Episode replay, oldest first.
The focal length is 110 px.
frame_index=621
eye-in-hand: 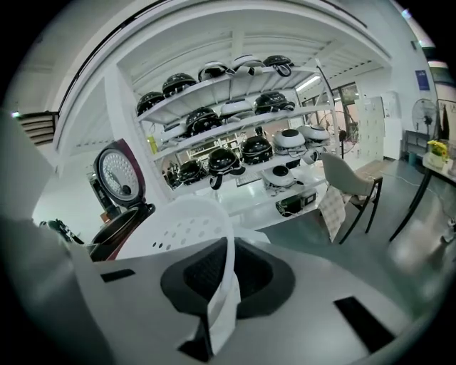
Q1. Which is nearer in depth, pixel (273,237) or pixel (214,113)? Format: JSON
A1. {"value": "pixel (214,113)"}

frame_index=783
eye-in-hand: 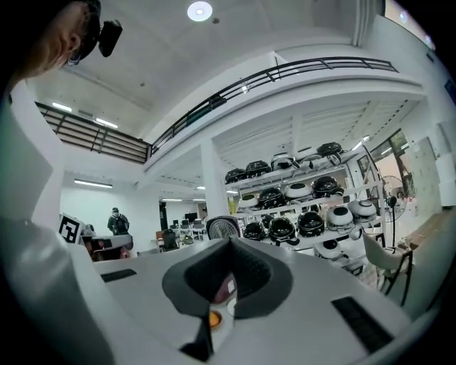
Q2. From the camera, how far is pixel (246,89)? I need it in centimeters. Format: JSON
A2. {"value_cm": 176}

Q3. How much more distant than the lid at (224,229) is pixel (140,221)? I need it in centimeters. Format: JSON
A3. {"value_cm": 259}

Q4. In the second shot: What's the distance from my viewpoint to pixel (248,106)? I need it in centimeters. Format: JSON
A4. {"value_cm": 138}

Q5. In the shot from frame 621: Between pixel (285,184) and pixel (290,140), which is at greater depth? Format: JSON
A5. {"value": "pixel (285,184)"}

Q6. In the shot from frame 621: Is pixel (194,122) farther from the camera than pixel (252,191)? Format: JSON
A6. {"value": false}

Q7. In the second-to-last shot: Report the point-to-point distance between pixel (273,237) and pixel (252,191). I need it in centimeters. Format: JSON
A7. {"value_cm": 63}

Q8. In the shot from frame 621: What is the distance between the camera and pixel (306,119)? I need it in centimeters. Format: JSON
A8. {"value_cm": 139}

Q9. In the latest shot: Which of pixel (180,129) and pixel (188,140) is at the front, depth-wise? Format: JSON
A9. {"value": "pixel (188,140)"}

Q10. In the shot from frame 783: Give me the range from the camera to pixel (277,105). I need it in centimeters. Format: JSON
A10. {"value_cm": 118}

